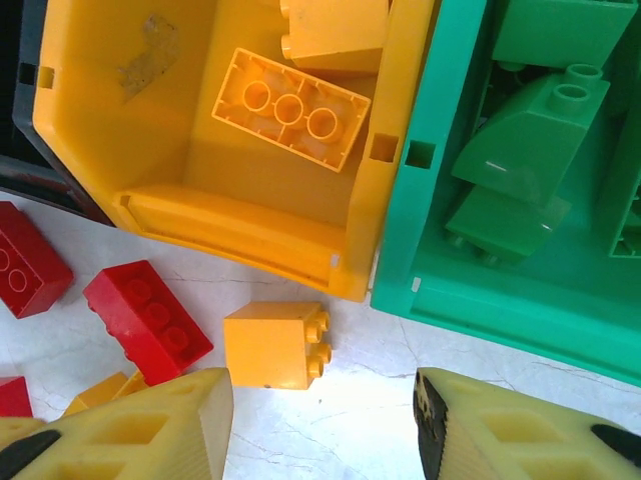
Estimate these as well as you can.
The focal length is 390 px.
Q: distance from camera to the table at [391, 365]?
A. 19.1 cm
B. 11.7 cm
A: A. 19.1 cm
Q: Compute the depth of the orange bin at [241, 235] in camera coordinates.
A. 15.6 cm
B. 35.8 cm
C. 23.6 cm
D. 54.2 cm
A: A. 15.6 cm
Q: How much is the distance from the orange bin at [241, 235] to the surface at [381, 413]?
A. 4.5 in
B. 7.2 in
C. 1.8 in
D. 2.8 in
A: A. 4.5 in
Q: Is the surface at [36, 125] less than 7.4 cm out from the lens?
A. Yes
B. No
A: B. No
